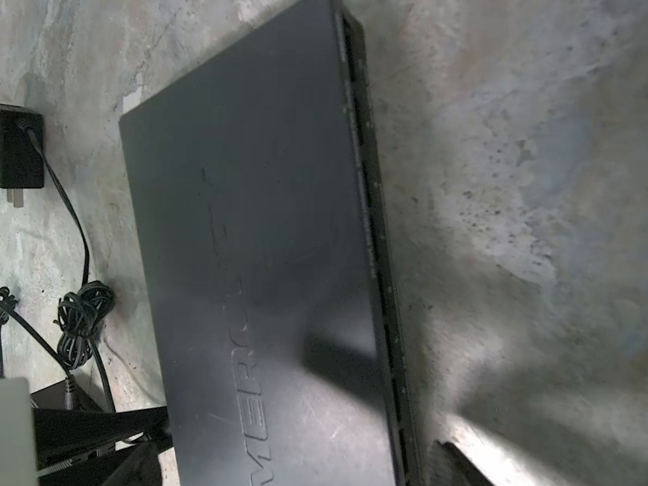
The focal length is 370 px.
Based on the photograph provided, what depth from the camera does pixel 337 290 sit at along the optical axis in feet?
0.32

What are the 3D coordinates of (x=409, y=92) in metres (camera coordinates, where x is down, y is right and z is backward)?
(-0.040, 0.024, -0.108)

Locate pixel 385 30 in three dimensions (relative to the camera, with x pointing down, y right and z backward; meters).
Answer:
(-0.057, 0.017, -0.109)

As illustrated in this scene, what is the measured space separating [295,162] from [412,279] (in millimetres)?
48

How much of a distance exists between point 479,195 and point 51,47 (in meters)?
0.27

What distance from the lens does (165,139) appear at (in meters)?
0.13

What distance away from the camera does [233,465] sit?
0.422 feet

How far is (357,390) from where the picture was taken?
97 millimetres

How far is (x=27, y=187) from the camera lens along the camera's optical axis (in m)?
0.24

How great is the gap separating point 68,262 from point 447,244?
0.831ft

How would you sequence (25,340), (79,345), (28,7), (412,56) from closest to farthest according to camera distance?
(412,56)
(79,345)
(28,7)
(25,340)

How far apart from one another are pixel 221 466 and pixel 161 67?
0.532 ft

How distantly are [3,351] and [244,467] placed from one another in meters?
0.38

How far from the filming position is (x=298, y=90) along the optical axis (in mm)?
98

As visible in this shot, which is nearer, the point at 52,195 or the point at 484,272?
the point at 484,272

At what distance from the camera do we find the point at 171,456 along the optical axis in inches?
7.71

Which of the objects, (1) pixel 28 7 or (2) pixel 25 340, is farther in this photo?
(2) pixel 25 340

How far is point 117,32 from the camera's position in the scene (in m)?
0.18

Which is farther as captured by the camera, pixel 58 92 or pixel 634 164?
pixel 58 92

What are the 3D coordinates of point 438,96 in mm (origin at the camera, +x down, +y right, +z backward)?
(-37, 30, -103)

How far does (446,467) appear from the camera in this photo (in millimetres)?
85

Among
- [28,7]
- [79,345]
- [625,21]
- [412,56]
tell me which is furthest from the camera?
[28,7]
